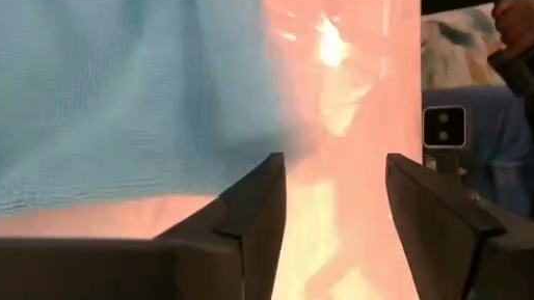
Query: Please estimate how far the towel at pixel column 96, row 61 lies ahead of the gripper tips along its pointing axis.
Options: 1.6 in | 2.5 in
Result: 1.6 in
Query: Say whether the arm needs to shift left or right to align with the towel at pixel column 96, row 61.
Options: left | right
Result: left
